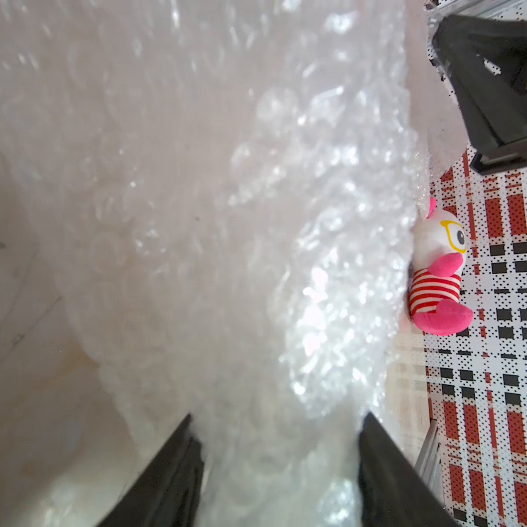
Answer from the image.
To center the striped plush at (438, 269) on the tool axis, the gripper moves 242 mm right and 118 mm down.
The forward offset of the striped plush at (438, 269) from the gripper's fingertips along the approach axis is 318 mm.
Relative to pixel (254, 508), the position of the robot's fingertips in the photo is higher.
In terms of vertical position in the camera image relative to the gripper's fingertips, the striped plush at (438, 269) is further up.
